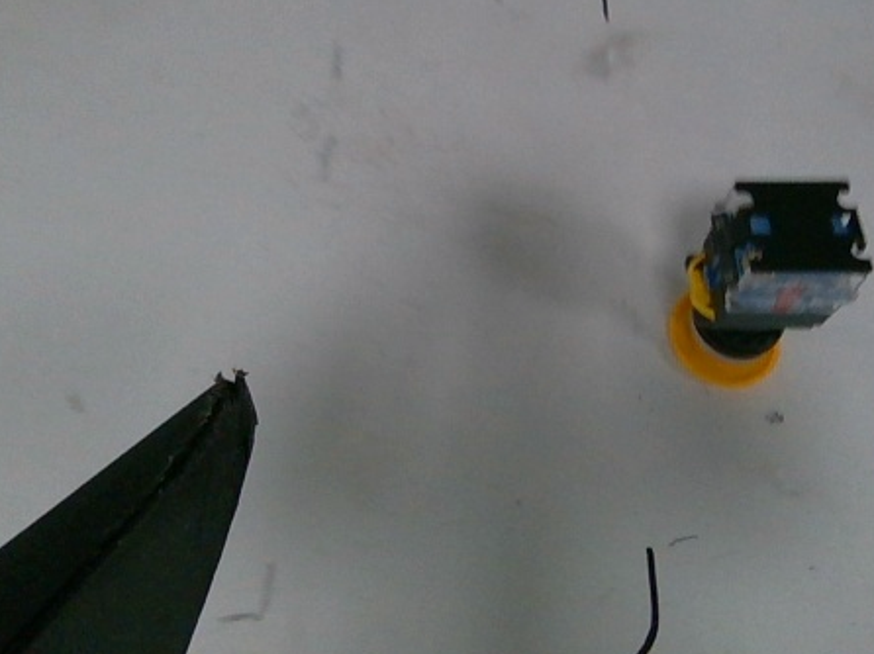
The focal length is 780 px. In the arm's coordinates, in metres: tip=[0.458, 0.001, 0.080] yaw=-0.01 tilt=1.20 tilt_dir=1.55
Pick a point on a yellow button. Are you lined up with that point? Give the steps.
Yellow button: at (767, 280)
Spot straight below the gripper: (479, 652)
Gap right in the picture ≈ 0.076 m
Gap up in the picture ≈ 0.082 m
Picture right, in the arm's axes = (cos(yaw), sin(yaw)) = (cos(-0.01), sin(-0.01)) = (1.000, -0.010)
Picture up, in the arm's axes = (-sin(yaw), cos(yaw)) = (0.010, 1.000)
Move = gap right × picture right + gap up × picture up = 0.076 × (1.000, -0.010) + 0.082 × (0.010, 1.000) = (0.077, 0.081) m
New position = tip + move = (0.458, 0.001) + (0.077, 0.081) = (0.535, 0.082) m
Length of the move = √(0.077² + 0.081²) = 0.112 m
Lined up (within 0.02 m)? 0.112 ≥ 0.02, so no
